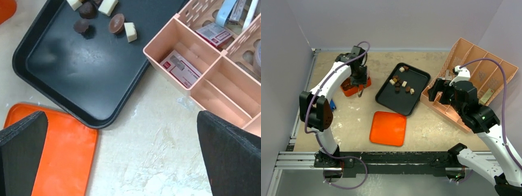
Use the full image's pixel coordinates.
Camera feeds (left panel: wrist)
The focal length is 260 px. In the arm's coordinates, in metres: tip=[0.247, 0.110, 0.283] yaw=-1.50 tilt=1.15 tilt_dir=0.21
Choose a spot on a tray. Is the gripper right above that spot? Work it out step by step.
Tray: pixel (96, 94)
Spot straight below the gripper: (173, 138)
Offset right in the picture ≈ -0.130 m
Offset up in the picture ≈ 0.077 m
Picture right, in the arm's axes = (cos(yaw), sin(yaw)) = (cos(-1.50), sin(-1.50)) = (0.071, -0.997)
Picture up, in the arm's axes = (-sin(yaw), cos(yaw)) = (0.997, 0.071)
Move = offset right × picture right + offset up × picture up = -0.130 × (0.071, -0.997) + 0.077 × (0.997, 0.071) = (0.068, 0.135) m
Goal = tip + move = (0.247, 0.110) + (0.068, 0.135) = (0.315, 0.245) m
Distance to move = √(0.068² + 0.135²) = 0.151 m
Lined up (within 0.02 m)? 0.151 ≥ 0.02, so no
